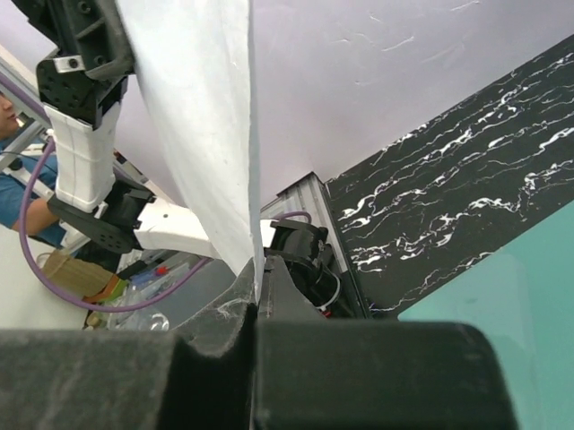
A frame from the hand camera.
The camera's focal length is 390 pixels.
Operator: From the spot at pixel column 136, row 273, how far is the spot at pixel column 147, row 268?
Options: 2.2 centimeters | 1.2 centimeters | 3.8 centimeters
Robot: 3.8 centimeters
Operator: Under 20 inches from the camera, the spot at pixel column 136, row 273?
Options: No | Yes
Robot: No
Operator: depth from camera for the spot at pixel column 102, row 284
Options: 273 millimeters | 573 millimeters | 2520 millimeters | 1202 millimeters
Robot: 2520 millimeters
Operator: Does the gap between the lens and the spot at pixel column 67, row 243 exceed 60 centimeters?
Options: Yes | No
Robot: Yes
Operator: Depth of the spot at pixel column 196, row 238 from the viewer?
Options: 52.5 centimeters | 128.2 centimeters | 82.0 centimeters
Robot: 52.5 centimeters
